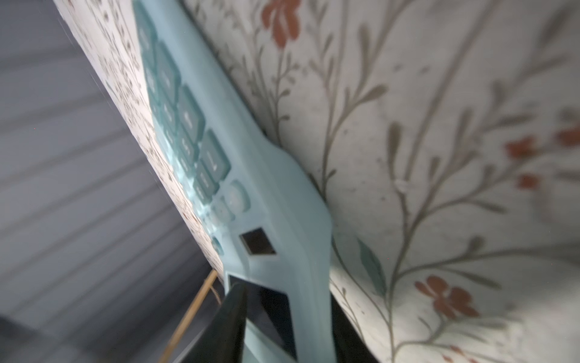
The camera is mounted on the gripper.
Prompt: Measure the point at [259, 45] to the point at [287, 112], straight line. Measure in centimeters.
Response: 2.2 cm.

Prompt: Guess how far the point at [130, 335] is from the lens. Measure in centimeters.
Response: 48.0 cm.

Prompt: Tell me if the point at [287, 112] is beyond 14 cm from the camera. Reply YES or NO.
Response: NO.

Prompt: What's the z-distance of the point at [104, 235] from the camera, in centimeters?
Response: 36.5 cm.

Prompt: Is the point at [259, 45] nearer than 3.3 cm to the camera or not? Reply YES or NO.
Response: NO.

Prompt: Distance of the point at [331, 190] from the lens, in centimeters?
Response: 7.7 cm.

